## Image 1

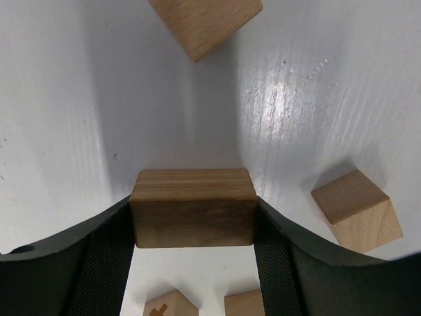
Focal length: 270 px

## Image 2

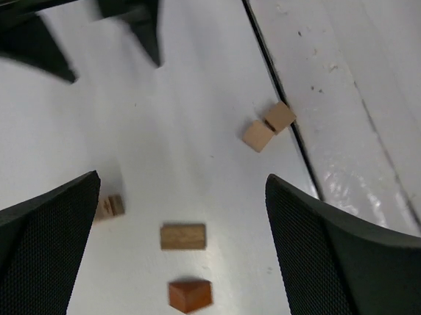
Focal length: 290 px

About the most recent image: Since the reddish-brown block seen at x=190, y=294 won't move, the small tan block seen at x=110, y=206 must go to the right in the image to meet it.
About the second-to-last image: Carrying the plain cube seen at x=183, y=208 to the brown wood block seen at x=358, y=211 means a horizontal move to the right in the frame.
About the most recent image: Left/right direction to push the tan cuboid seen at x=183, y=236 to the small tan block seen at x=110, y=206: left.
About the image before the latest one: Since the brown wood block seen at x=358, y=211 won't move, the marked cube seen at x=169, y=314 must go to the right in the image to meet it.
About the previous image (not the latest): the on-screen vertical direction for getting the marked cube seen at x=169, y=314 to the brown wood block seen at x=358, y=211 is up
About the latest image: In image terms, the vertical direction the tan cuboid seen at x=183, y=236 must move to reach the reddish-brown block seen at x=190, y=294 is down.
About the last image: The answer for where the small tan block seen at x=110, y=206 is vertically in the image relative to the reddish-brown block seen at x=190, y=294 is up.
